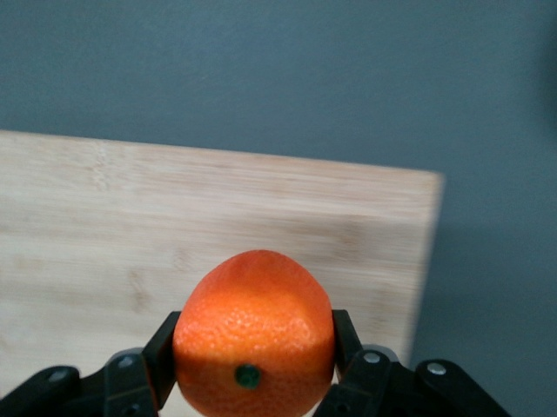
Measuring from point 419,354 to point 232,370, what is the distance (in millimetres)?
216

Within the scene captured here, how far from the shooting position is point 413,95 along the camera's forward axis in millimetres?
235

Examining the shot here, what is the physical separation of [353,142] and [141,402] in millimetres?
206

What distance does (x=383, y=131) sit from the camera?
9.48 inches

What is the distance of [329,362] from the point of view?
5.19 inches

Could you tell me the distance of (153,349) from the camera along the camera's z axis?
122 mm

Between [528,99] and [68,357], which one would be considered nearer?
[528,99]

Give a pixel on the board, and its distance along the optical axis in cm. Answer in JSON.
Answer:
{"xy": [131, 226], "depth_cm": 24.6}

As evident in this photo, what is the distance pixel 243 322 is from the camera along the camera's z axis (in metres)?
0.122

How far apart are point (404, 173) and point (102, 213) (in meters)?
0.218

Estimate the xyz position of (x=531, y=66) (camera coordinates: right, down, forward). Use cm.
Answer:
(17.3, -10.1, 23.1)

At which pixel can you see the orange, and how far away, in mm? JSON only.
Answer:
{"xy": [253, 344], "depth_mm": 120}

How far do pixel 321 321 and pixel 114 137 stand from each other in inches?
7.87

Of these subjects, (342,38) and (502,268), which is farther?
(502,268)

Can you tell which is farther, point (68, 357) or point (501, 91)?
point (68, 357)

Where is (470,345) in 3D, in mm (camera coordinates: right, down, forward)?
(157, 111, 278)

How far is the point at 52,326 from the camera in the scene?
26.6 centimetres

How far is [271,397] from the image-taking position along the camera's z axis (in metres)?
0.122

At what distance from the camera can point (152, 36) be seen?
0.227 m
